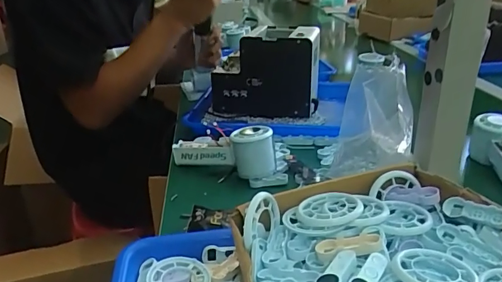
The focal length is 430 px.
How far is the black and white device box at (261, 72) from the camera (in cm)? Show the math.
Edges: (211, 73), (318, 72)
Actual span ≈ 20.3 cm
Span in the image = √((318 - 211)² + (73 - 72)²) = 107 px
Depth = focal length · actual span / span in the image = 430 · 20.3 / 107 = 81.6 cm
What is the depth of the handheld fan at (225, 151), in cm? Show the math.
Edges: (174, 162), (275, 150)
Actual span ≈ 14.5 cm
Span in the image = √((275 - 174)² + (162 - 150)²) = 102 px
Depth = focal length · actual span / span in the image = 430 · 14.5 / 102 = 61.1 cm
